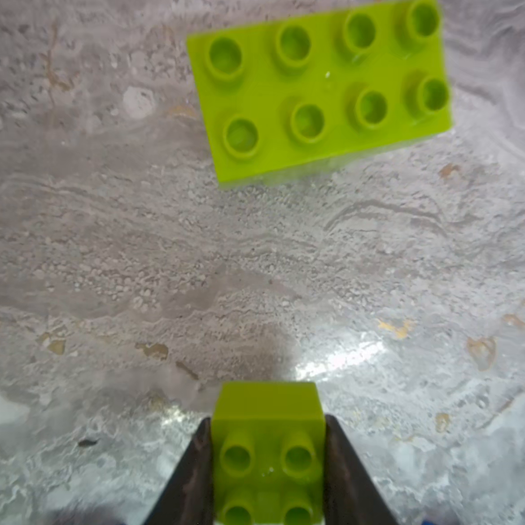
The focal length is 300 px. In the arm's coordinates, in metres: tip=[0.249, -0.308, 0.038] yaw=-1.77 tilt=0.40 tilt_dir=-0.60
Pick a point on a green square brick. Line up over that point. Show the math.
Green square brick: pixel (322, 88)
Where the gripper would land: (270, 431)
Error right in the image ≈ 0.010 m
Error up in the image ≈ 0.092 m
Image right, in the arm's axes = (cos(yaw), sin(yaw)) = (cos(-1.77), sin(-1.77)) = (-0.198, -0.980)
Image up, in the arm's axes = (-sin(yaw), cos(yaw)) = (0.980, -0.198)
Move = error right · image right + error up · image up = 0.010 · (-0.198, -0.980) + 0.092 · (0.980, -0.198) = (0.088, -0.028) m
Target = tip + move = (0.249, -0.308) + (0.088, -0.028) = (0.337, -0.336) m
Distance to move = √(0.088² + (-0.028)²) = 0.092 m
Lined up before the move (within 0.02 m)? 0.092 ≥ 0.02, so no
